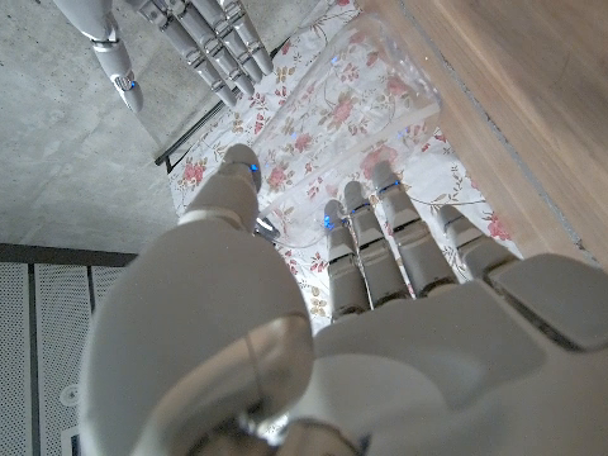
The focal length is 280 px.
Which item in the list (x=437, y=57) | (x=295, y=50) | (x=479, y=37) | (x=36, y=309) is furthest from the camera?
(x=36, y=309)

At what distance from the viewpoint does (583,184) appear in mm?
174

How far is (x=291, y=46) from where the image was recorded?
0.819 metres

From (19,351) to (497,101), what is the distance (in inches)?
62.22

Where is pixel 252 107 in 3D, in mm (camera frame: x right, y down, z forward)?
(-150, -337, 887)

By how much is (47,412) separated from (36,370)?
0.478 feet

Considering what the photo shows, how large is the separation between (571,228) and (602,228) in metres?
0.051

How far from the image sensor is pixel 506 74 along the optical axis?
19.9 centimetres

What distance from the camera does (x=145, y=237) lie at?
155.0cm

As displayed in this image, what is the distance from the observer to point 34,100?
858 millimetres

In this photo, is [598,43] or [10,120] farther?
[10,120]

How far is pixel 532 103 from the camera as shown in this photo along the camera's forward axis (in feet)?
0.604

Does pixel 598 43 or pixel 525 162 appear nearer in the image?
pixel 598 43

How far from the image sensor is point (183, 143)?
3.574 ft

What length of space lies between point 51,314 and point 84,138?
2.335ft

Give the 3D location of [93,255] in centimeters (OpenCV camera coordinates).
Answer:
(-100.4, 12.3, 147.5)

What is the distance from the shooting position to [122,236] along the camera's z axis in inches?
58.13

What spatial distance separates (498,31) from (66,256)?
1.718 metres

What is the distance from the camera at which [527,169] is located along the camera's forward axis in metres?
0.250

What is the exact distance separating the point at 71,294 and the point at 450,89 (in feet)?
5.242

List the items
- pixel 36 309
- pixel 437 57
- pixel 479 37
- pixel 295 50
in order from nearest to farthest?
1. pixel 479 37
2. pixel 437 57
3. pixel 295 50
4. pixel 36 309

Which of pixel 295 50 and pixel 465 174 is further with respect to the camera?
pixel 295 50

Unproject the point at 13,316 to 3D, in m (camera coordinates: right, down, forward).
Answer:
(-1.075, 0.305, 1.172)
